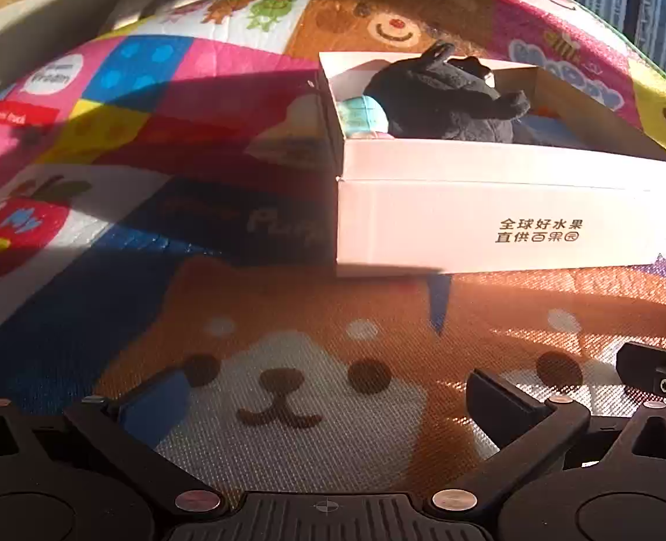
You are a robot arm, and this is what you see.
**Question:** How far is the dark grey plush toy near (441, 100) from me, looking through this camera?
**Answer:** 8.1 inches.

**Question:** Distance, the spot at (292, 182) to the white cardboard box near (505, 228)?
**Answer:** 5.7 inches.

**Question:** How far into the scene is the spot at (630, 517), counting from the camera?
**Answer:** 1.9 inches.

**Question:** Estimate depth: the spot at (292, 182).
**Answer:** 11.0 inches.

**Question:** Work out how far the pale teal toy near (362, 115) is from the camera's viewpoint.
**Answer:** 8.1 inches.

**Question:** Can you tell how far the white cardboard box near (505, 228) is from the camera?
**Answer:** 7.5 inches.

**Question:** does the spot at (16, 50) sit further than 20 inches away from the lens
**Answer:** Yes.

